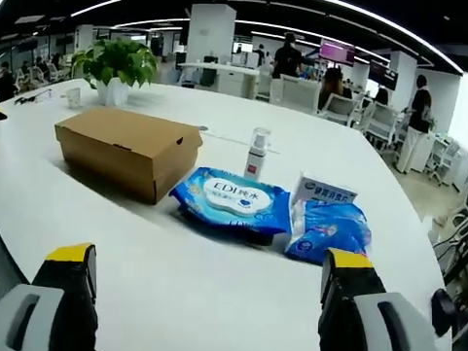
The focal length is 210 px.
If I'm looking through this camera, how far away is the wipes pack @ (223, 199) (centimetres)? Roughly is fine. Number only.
30

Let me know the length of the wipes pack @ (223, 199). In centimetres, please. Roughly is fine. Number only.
18

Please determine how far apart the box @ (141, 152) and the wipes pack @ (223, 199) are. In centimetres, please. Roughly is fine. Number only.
14

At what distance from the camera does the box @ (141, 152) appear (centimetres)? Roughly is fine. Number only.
29

